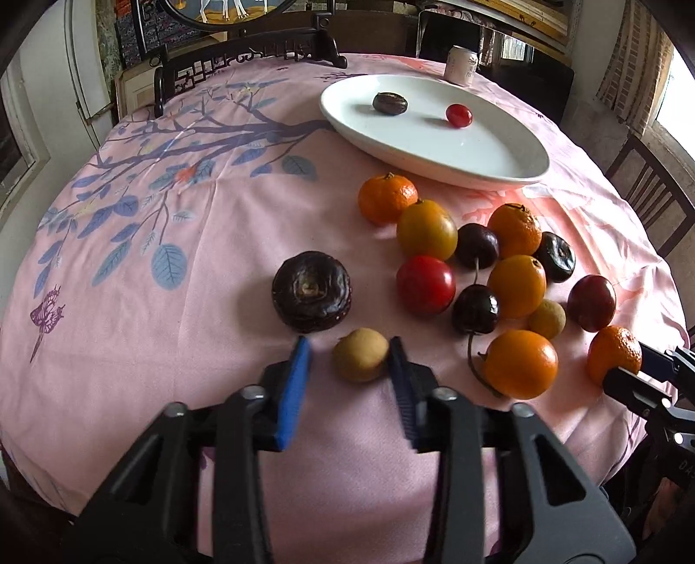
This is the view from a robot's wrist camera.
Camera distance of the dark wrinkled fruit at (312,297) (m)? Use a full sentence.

The dark wrinkled fruit at (312,297) has a depth from the camera of 0.122m.

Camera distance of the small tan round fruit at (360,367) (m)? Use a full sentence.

The small tan round fruit at (360,367) has a depth from the camera of 0.107m.

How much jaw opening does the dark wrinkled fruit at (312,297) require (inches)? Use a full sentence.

The dark wrinkled fruit at (312,297) is approximately 1.5in in width.

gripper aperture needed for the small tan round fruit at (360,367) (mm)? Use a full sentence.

The small tan round fruit at (360,367) is roughly 23mm across.

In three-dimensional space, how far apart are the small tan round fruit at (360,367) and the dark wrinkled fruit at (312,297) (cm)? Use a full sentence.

The small tan round fruit at (360,367) and the dark wrinkled fruit at (312,297) are 3.8cm apart.

